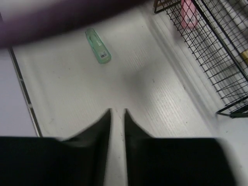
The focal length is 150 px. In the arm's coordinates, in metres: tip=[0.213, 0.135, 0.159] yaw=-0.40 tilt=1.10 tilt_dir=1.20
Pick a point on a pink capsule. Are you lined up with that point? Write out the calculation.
Pink capsule: pixel (188, 17)
Going straight down, the gripper lands at: (125, 119)
Gap right in the image ≈ 0.125 m
Gap up in the image ≈ 0.194 m
Image right, in the arm's axes = (cos(yaw), sin(yaw)) = (cos(-0.40), sin(-0.40)) = (0.921, -0.389)
Image up, in the arm's axes = (-sin(yaw), cos(yaw)) = (0.389, 0.921)
Move = gap right * image right + gap up * image up = 0.125 * (0.921, -0.389) + 0.194 * (0.389, 0.921) = (0.191, 0.130) m
New position = tip + move = (0.213, 0.135) + (0.191, 0.130) = (0.404, 0.265) m
Distance to move = sqrt(0.191^2 + 0.130^2) = 0.231 m
Lined up (within 0.02 m)? 0.231 >= 0.02, so no
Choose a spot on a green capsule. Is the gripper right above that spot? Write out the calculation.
Green capsule: pixel (98, 45)
Going straight down, the gripper lands at: (125, 119)
Gap right in the image ≈ -0.055 m
Gap up in the image ≈ 0.150 m
Image right, in the arm's axes = (cos(yaw), sin(yaw)) = (cos(-0.40), sin(-0.40)) = (0.921, -0.389)
Image up, in the arm's axes = (-sin(yaw), cos(yaw)) = (0.389, 0.921)
Move = gap right * image right + gap up * image up = -0.055 * (0.921, -0.389) + 0.150 * (0.389, 0.921) = (0.008, 0.160) m
New position = tip + move = (0.213, 0.135) + (0.008, 0.160) = (0.221, 0.295) m
Distance to move = sqrt(0.008^2 + 0.160^2) = 0.160 m
Lined up (within 0.02 m)? 0.160 >= 0.02, so no
